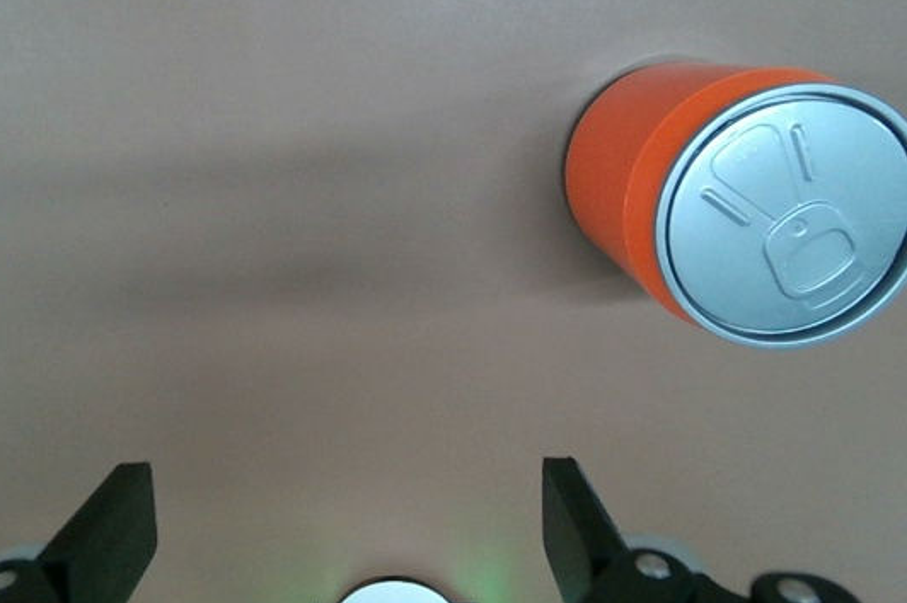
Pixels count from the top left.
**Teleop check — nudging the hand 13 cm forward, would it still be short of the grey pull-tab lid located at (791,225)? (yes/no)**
Yes

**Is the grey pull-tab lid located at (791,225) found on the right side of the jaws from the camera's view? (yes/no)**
Yes

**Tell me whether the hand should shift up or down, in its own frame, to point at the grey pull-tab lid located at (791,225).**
Up

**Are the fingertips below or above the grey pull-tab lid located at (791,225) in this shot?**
Below

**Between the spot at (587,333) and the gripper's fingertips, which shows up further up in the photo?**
The spot at (587,333)

